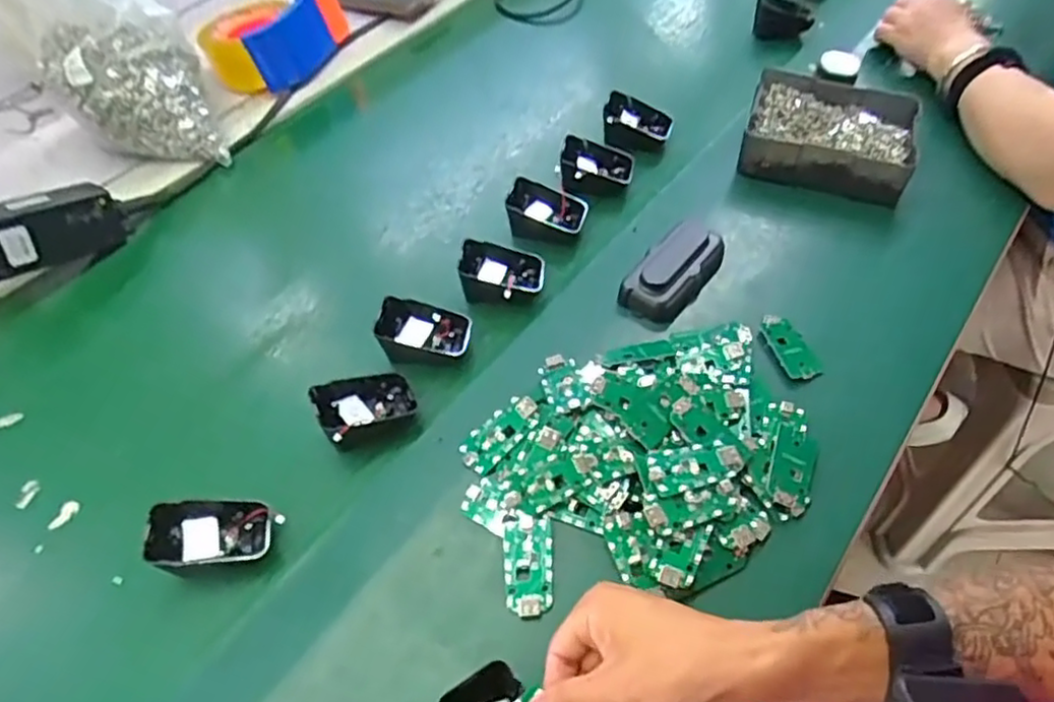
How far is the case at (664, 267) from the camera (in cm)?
57.3
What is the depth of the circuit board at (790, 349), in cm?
54.4
